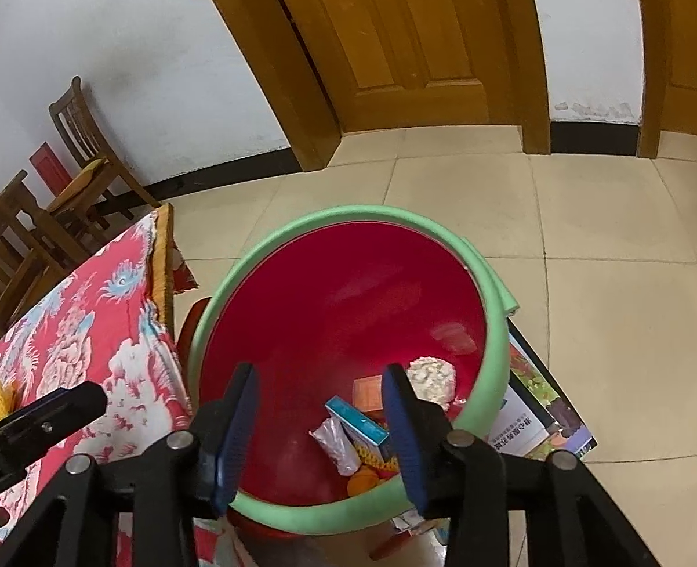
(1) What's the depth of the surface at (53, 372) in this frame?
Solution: The depth is 281mm.
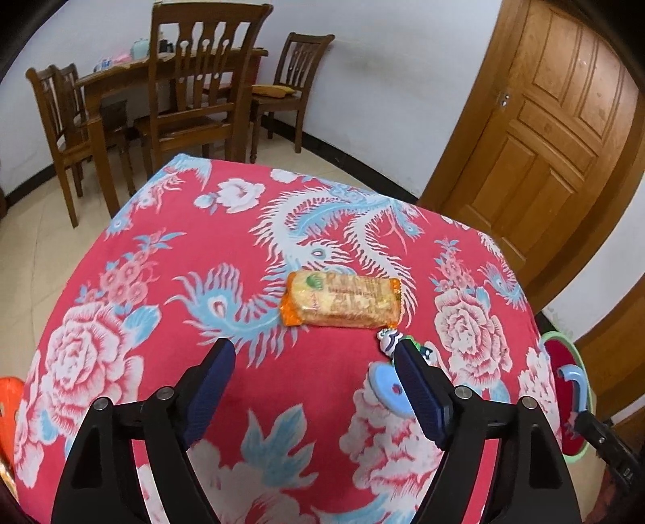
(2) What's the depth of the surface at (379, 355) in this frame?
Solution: The depth is 184mm.
